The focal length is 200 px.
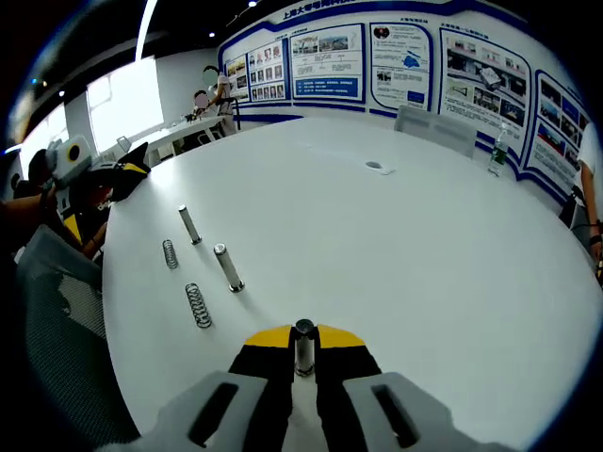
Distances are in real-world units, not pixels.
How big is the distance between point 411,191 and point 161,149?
491.4 centimetres

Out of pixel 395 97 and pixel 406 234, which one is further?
pixel 395 97

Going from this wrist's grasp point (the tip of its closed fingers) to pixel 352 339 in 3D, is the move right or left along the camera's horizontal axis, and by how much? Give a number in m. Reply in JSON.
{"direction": "right", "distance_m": 0.018}

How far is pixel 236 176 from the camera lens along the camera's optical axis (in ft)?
1.352

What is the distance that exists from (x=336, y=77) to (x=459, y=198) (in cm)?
236.6

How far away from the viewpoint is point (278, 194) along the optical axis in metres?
0.340

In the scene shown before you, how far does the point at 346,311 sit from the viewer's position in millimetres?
173

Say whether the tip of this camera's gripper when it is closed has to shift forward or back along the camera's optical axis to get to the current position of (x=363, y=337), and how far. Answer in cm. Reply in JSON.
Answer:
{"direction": "forward", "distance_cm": 2.6}

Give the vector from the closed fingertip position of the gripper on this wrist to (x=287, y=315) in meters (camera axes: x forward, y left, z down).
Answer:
(0.046, 0.020, 0.015)

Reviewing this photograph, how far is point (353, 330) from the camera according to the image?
6.21 inches

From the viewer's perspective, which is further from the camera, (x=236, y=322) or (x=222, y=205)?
(x=222, y=205)

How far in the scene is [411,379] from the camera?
0.375 feet

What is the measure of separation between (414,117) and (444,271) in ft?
2.969

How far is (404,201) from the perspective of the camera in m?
0.316

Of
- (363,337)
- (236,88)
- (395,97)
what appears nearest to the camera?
(363,337)

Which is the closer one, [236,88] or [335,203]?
[335,203]

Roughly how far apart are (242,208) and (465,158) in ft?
2.880

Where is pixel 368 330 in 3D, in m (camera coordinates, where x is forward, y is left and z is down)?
(0.155, -0.057, 0.087)

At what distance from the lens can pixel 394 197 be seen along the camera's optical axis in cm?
32.5

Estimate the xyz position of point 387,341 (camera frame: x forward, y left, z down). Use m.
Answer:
(0.145, -0.072, 0.096)

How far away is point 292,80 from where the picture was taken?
7.517ft

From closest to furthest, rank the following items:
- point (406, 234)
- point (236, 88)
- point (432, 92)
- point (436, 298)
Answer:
1. point (436, 298)
2. point (406, 234)
3. point (432, 92)
4. point (236, 88)

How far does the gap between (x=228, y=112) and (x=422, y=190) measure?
2.615 meters

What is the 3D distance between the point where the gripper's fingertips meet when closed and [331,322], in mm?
48

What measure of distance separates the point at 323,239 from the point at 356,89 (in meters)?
2.342

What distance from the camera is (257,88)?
2821 mm

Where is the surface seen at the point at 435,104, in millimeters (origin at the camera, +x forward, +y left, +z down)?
(1302, -1259, -1244)
